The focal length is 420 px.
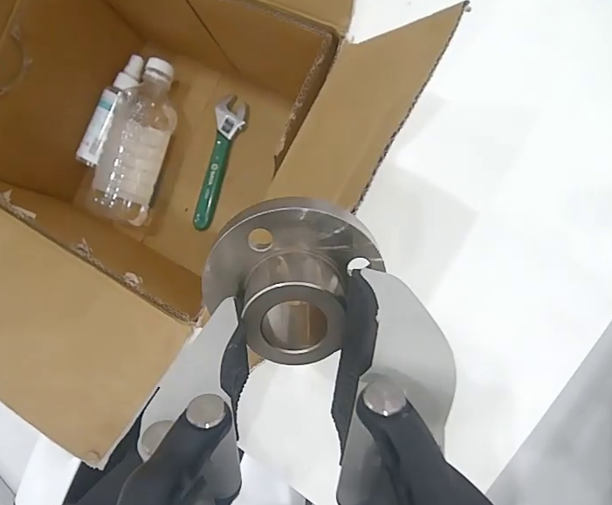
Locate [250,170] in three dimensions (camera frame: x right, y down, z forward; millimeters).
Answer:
(-64, -90, 479)

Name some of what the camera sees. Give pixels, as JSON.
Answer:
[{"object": "metal flange", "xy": [294, 238]}]

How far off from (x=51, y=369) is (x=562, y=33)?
1.798 feet

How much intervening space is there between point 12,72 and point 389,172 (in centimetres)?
38.0

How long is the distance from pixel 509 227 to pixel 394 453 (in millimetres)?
390

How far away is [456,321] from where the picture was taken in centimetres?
41.4

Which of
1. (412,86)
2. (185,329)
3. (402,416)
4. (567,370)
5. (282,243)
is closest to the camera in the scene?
(402,416)

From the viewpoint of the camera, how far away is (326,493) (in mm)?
428

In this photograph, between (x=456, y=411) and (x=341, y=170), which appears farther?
(x=456, y=411)

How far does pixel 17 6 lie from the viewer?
384mm

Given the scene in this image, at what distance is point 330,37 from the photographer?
30.7cm

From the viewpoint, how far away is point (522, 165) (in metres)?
0.42

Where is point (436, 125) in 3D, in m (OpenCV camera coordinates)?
(0.131, -0.130, 0.441)

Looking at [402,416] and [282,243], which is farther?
[282,243]

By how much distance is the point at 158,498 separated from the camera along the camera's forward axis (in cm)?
6.4

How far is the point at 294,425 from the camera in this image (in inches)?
17.60

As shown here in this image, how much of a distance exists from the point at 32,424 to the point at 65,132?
340 millimetres

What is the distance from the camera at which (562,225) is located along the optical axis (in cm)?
40.2
